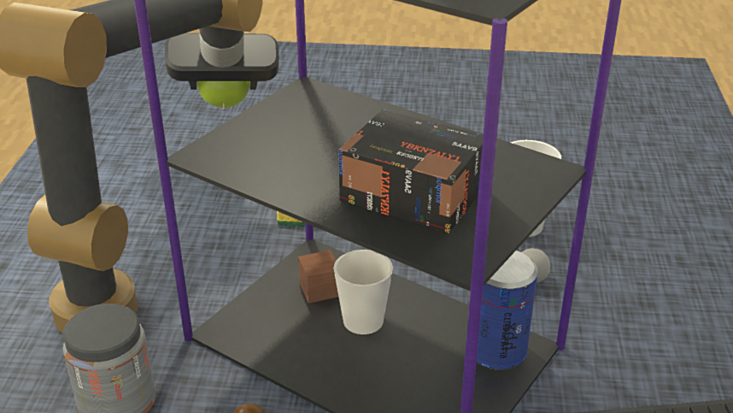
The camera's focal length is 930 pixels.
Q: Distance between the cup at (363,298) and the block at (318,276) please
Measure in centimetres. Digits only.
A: 8.8
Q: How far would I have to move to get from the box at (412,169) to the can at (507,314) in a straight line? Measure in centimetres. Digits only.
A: 23.8
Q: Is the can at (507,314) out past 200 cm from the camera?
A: no
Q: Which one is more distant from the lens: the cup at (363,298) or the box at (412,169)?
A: cup
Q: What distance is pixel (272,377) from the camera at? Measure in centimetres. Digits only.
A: 100.5
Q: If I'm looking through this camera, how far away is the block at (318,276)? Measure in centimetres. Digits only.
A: 108.9
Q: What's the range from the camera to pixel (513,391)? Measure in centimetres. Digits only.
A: 98.8
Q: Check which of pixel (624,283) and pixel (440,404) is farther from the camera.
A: pixel (624,283)
